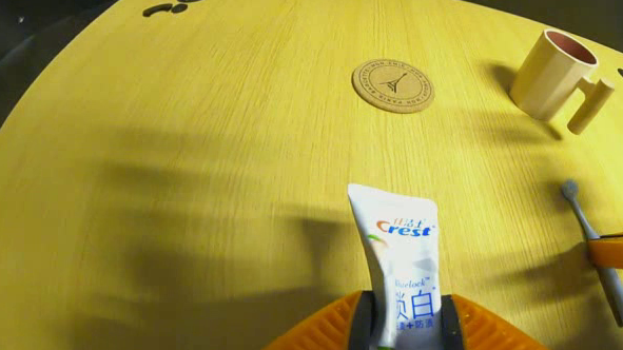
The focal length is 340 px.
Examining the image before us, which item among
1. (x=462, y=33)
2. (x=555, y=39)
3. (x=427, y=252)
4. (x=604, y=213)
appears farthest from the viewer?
(x=462, y=33)

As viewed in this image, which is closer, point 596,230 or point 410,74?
point 596,230

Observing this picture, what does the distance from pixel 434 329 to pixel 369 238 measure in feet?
0.173

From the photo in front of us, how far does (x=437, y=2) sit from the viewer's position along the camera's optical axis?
1.609 ft

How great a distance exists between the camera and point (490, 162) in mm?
291

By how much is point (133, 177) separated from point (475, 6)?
24.37 inches

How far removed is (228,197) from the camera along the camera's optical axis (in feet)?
0.837

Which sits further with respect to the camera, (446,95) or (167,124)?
(446,95)

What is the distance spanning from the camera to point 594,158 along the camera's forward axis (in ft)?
1.009

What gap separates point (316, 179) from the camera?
26.9cm

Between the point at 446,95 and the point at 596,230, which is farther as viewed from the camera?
the point at 446,95

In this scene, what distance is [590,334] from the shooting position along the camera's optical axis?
18.3 cm

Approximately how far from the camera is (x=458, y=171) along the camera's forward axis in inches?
11.17

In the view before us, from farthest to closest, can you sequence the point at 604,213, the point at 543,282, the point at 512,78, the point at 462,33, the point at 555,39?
the point at 462,33, the point at 512,78, the point at 555,39, the point at 604,213, the point at 543,282

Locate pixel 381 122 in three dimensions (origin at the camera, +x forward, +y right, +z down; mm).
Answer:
(311, 65, -56)

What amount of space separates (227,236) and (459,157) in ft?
0.716

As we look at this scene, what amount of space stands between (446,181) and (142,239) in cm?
25.5

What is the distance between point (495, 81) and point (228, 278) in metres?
0.393

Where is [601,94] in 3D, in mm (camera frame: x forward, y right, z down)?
(245, 294, -95)

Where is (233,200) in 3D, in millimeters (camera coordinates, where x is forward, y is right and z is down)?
(254, -60, 22)

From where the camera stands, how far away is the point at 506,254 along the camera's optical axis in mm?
234

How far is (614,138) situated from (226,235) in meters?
0.500

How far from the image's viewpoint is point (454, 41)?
1.364 ft
